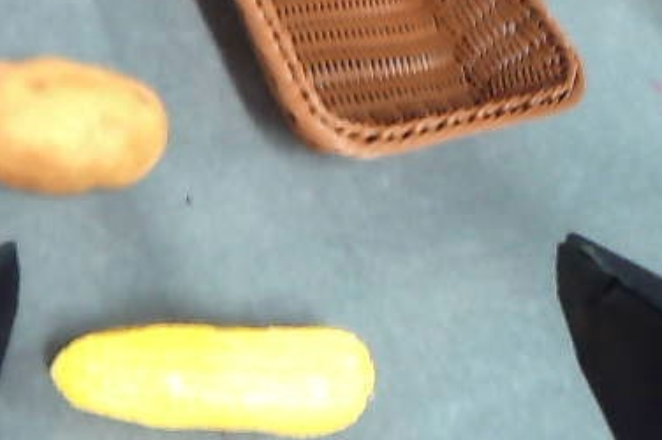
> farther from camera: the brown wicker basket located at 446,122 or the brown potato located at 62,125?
The brown wicker basket
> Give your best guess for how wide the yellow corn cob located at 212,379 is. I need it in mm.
41 millimetres
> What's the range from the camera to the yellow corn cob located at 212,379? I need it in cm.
31.8 centimetres
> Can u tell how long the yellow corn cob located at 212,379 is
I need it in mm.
136 millimetres
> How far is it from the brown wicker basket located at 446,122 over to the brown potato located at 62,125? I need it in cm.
18.9 centimetres
